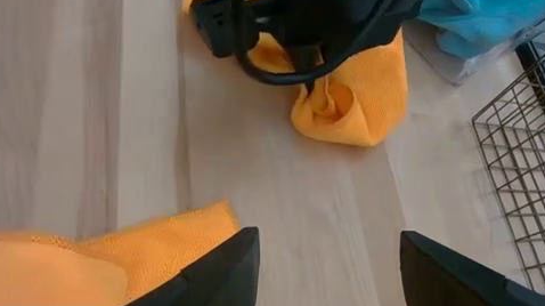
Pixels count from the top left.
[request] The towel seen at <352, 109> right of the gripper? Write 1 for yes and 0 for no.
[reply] 1
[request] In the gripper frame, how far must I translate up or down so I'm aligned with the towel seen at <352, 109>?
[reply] Up 2 millimeters
